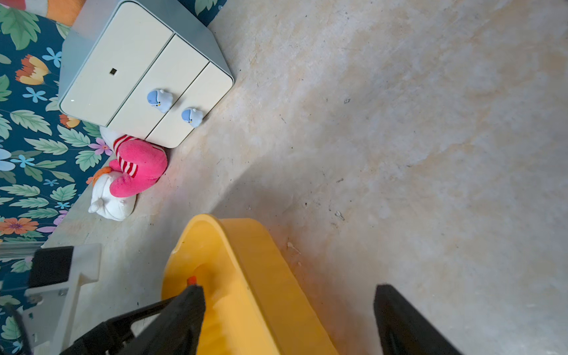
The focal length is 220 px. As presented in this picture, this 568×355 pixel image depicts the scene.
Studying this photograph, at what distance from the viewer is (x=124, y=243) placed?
0.45 metres

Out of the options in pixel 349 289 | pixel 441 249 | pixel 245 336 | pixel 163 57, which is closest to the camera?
pixel 441 249

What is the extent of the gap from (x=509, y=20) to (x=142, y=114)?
1.415ft

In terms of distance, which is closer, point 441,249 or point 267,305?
point 267,305

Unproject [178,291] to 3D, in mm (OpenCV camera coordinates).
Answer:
(-119, 120, 252)

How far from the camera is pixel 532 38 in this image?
7.20 inches

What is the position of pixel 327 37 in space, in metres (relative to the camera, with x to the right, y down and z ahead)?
(0.056, -0.171, 0.289)

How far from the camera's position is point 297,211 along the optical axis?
26.2 cm

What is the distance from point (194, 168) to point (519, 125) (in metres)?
0.39

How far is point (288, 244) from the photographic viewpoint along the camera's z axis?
26.0cm

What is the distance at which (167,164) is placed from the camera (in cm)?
42.2

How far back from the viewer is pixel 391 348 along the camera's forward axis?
8.4cm

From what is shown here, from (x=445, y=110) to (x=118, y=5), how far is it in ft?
1.12

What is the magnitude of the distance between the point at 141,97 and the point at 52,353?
0.27 meters

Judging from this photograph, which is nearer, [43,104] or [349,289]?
[349,289]

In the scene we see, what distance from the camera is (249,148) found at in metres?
0.32

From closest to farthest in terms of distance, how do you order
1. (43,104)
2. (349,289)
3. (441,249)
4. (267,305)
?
(267,305)
(441,249)
(349,289)
(43,104)

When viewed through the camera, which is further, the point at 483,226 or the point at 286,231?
the point at 286,231

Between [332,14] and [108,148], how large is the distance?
0.62 metres

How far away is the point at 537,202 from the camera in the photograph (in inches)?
6.49

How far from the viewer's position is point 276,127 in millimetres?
303

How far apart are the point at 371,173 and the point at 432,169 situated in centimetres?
5.1

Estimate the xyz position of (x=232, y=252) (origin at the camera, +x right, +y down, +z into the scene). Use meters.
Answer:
(-0.041, 0.056, 0.179)
